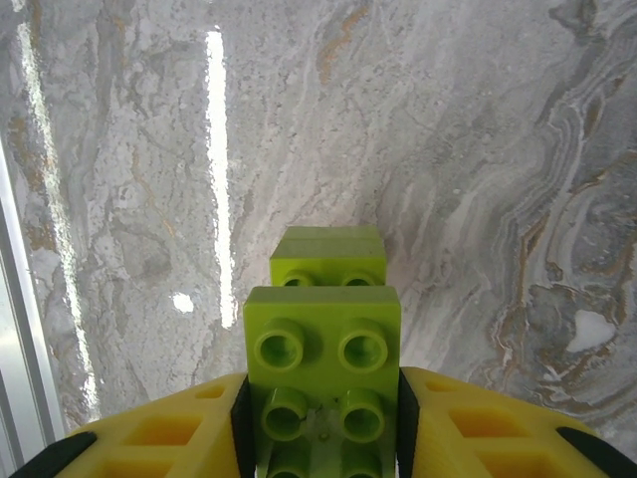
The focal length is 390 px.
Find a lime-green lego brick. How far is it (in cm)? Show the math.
Pixel: (319, 343)
Endpoints: (250, 381), (397, 381)
Span in the image = 397 − 250 = 147 px
Real span ≈ 3.1 cm
Depth = focal length × real span ÷ span in the image = 390 × 3.1 ÷ 147 = 8.2 cm
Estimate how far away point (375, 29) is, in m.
0.155
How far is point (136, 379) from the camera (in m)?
0.230
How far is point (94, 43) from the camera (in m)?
0.176
